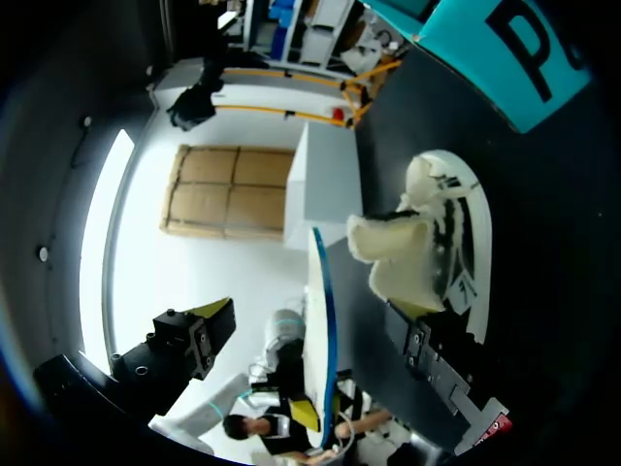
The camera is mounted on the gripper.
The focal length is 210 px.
Is the surface at (214, 251) out past 2 metres from the camera? No
Depth of the surface at (238, 330) from the viewer (m)? 1.39 metres
dist the surface at (171, 307) to the surface at (214, 251) (m)? 0.62 metres
Estimate depth: the surface at (452, 285). Answer in m. 0.14 metres
Let me know the depth of the surface at (269, 113). Answer in m. 1.92 metres
Is the surface at (171, 307) or is the surface at (293, 54) the farther one from the camera? The surface at (293, 54)
In this picture, how far from the camera is the surface at (199, 238) (m)? 1.50 metres
